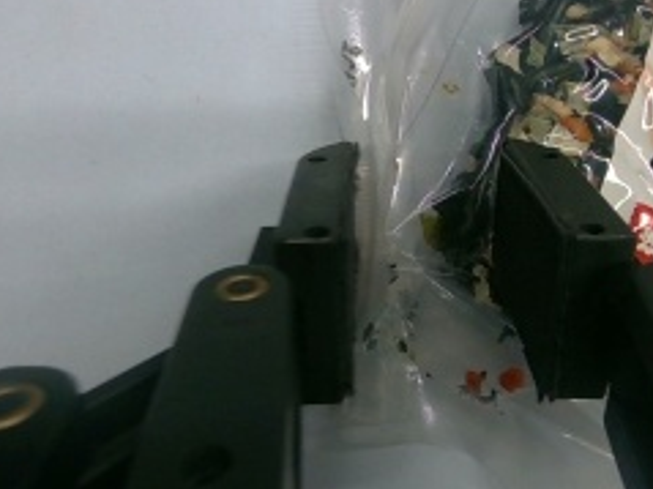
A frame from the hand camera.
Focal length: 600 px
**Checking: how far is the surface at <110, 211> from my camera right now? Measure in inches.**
4.1 in

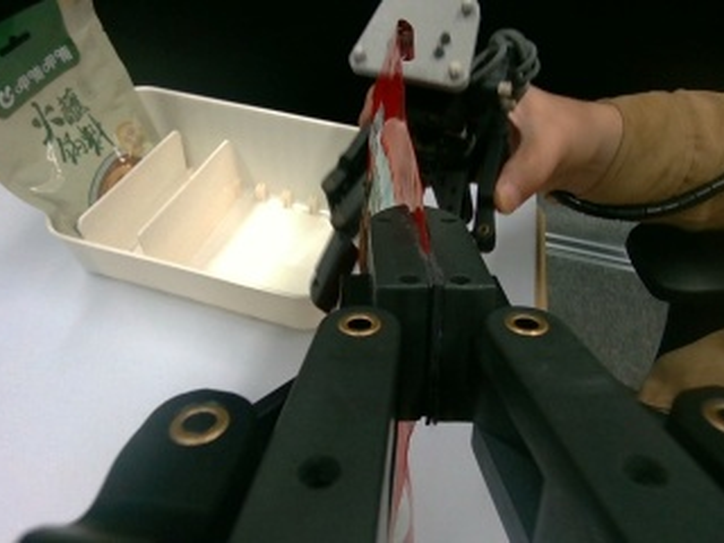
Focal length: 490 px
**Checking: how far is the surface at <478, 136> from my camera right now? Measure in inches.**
9.7 in

